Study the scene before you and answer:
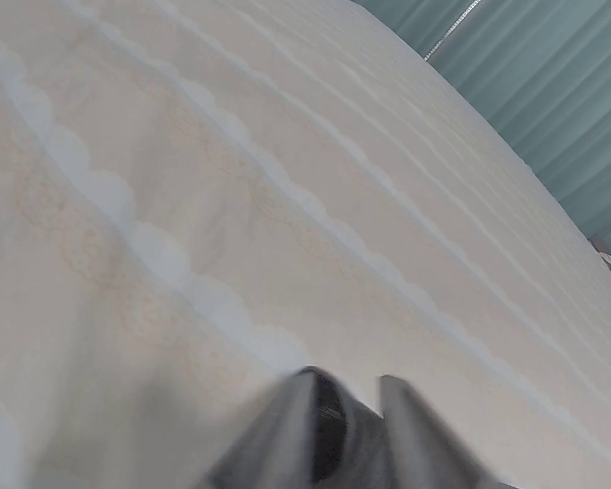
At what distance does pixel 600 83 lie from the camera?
90.8 cm

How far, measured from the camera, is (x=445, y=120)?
500mm

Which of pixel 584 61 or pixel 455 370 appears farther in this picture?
pixel 584 61

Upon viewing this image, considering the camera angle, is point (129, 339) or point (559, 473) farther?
point (559, 473)

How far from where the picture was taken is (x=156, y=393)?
3.26 inches

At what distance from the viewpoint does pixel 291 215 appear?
15.2cm

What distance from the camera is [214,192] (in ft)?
0.440

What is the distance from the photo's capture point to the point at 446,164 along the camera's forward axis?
1.088 feet

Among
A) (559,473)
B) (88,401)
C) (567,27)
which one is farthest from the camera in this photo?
(567,27)

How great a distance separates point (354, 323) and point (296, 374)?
0.127 feet

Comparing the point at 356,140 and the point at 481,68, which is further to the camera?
the point at 481,68

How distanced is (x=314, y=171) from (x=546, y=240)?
19.63 inches

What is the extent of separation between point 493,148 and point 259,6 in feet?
2.068

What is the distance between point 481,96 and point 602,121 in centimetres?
63.8

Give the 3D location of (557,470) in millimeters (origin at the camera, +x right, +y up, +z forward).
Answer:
(169, -165, 144)

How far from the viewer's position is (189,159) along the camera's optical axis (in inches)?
5.35

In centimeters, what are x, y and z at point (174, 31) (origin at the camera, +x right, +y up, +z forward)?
(-9.9, 15.0, 18.8)

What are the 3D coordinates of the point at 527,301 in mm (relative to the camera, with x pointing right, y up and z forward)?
(215, -59, 254)

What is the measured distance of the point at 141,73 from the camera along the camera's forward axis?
147 millimetres

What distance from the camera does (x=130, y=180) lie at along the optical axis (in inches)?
4.48

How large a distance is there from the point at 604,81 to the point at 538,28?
409mm

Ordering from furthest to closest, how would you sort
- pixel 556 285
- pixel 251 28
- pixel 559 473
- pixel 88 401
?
pixel 556 285 → pixel 251 28 → pixel 559 473 → pixel 88 401

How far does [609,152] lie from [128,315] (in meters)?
1.880
